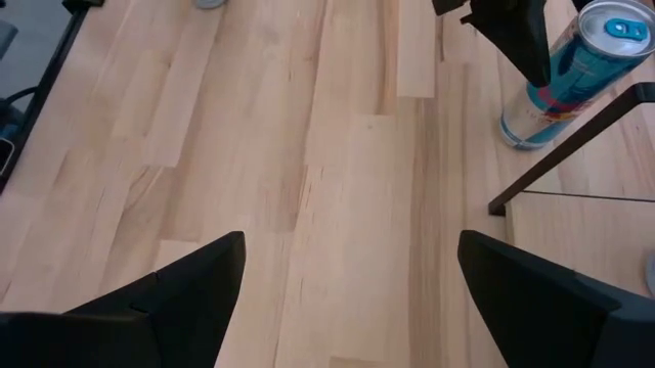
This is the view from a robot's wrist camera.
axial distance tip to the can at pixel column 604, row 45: 14 centimetres
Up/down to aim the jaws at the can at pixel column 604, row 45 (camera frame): up
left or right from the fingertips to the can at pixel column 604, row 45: right
